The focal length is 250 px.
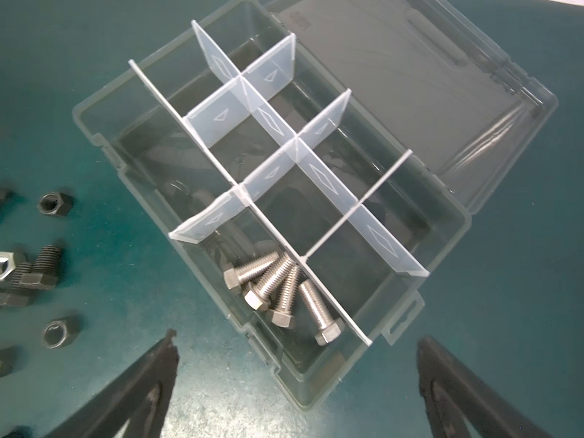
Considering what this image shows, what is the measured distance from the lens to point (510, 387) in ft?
0.74

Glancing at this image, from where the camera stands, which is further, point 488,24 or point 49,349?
point 488,24

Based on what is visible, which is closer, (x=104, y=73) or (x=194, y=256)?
(x=194, y=256)

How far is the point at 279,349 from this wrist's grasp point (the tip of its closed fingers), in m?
0.13

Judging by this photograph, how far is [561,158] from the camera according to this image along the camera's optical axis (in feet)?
0.90

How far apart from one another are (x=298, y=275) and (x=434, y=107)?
0.24 meters

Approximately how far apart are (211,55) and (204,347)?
0.867 ft

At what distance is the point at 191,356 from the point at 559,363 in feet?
1.13

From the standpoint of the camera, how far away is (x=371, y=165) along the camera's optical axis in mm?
262

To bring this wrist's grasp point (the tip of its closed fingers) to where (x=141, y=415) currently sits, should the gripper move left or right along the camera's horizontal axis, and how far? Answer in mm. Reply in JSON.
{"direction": "left", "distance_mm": 49}

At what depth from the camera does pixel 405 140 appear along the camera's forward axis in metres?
0.27

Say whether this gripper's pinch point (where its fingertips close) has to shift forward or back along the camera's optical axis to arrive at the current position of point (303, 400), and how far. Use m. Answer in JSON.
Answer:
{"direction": "forward", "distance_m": 0.087}

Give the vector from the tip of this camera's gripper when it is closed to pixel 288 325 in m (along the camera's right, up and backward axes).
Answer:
(-0.003, -0.036, -0.114)

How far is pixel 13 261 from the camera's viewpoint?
22.4 centimetres

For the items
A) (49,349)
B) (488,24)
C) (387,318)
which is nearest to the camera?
(387,318)

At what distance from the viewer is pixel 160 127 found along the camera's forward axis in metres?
0.26

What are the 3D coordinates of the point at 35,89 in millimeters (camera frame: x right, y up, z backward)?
(-285, 135, -272)

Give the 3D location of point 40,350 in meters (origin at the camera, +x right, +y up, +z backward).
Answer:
(-0.221, -0.108, -0.221)

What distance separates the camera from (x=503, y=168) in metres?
0.27

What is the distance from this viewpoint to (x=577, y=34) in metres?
0.31

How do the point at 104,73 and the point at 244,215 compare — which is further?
the point at 104,73

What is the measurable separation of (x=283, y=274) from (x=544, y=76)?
0.40m

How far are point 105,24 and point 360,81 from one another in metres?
0.31

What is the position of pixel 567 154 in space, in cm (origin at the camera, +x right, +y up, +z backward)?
(31.9, 7.0, -27.7)

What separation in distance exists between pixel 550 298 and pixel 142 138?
44.5cm

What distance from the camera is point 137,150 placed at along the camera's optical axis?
25.7cm

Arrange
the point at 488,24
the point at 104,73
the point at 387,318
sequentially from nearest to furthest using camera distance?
the point at 387,318 < the point at 104,73 < the point at 488,24
